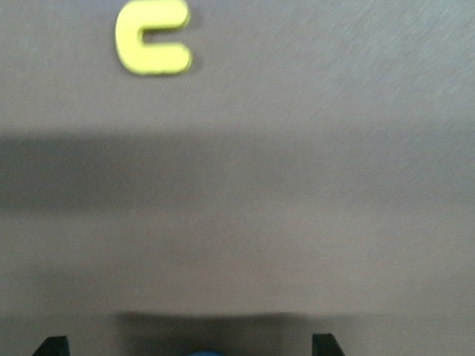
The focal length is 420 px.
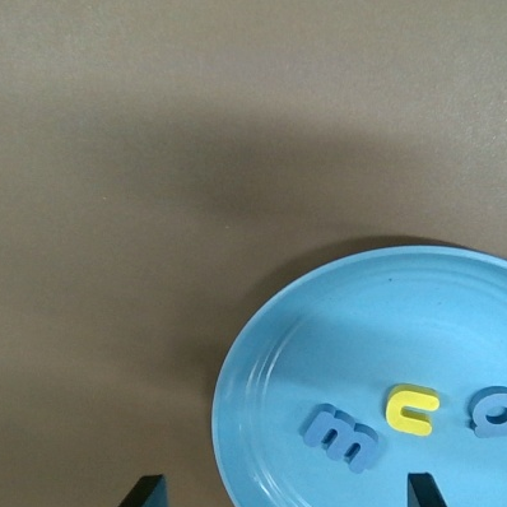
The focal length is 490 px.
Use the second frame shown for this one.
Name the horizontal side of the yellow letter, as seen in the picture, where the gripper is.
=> left
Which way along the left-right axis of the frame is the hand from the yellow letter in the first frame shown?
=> right
